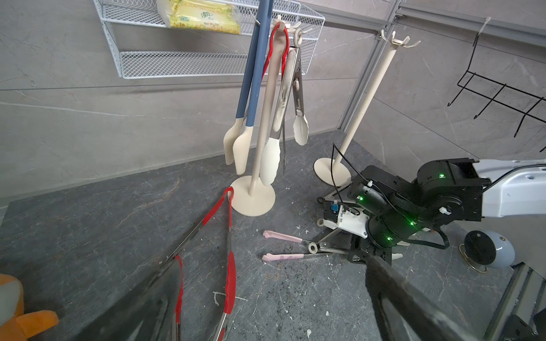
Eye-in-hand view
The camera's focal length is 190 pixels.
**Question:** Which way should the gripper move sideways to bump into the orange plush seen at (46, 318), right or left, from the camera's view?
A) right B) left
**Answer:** B) left

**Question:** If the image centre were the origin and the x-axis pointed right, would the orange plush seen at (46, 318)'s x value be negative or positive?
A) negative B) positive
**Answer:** A) negative

